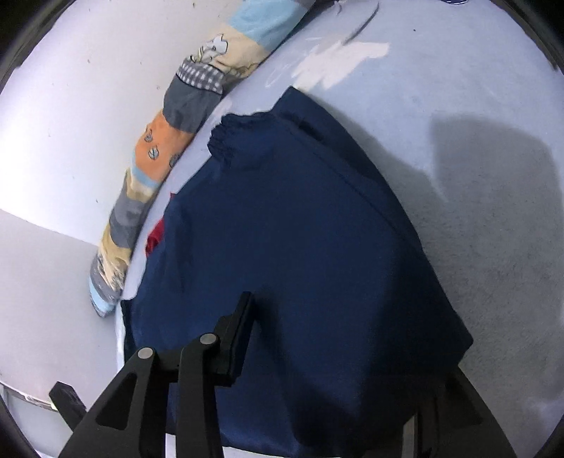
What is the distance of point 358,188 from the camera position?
0.09m

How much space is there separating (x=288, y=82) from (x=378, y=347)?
0.28 m

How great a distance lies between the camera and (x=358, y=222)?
91mm

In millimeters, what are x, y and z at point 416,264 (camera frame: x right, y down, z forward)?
(49, 9, 70)

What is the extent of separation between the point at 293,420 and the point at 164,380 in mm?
61

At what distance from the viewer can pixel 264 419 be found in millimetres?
87

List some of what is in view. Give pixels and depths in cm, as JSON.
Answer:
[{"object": "bolster", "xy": [159, 155], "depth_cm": 45.4}, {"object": "garment", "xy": [300, 247], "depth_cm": 11.2}]

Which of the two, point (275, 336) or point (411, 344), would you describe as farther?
point (275, 336)

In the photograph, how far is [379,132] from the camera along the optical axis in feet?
0.37

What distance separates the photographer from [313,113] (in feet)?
0.46

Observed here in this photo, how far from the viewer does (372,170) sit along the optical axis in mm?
98

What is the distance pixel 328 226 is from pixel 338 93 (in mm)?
128

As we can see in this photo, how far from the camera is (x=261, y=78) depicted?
0.958ft

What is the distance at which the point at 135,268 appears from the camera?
1.835 ft

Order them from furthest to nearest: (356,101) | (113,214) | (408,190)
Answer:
(113,214) > (356,101) > (408,190)

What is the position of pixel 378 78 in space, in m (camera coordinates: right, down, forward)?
(0.072, -0.127, 0.122)

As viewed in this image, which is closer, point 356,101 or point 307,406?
point 307,406

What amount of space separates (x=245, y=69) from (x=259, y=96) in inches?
7.04
